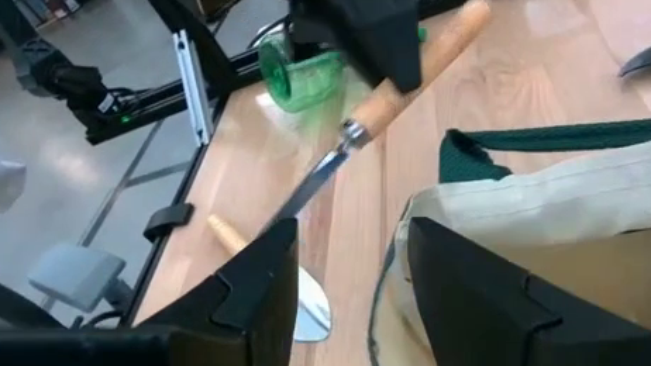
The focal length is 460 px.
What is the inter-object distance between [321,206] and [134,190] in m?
2.249

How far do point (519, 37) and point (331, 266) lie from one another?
0.925 feet

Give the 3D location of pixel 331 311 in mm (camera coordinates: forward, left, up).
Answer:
(314, -4, -87)

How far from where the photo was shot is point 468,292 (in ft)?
0.251

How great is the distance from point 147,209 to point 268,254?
2.293m

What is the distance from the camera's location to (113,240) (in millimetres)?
2156

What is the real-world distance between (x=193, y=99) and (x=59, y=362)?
1.847ft

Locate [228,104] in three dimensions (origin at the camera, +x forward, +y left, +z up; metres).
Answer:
(0.608, 0.131, 0.106)

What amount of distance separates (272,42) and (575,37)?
0.277 meters

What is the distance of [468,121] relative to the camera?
38.4 cm

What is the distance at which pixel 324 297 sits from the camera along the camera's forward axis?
0.323 meters

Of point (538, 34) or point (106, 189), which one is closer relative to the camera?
point (538, 34)

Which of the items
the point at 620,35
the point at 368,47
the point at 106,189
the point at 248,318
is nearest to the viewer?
the point at 248,318

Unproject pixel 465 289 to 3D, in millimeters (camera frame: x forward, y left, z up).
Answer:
(78, -23, -18)

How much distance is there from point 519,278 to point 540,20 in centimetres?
43.2

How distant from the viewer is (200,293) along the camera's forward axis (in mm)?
68

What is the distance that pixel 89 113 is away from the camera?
0.687 meters

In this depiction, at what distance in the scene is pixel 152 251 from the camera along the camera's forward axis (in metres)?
0.456

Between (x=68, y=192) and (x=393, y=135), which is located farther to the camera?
(x=68, y=192)

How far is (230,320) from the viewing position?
0.061m

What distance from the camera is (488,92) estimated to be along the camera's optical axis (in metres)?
0.398

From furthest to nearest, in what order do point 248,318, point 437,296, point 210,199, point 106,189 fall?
point 106,189 > point 210,199 > point 437,296 > point 248,318

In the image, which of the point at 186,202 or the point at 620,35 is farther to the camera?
the point at 186,202
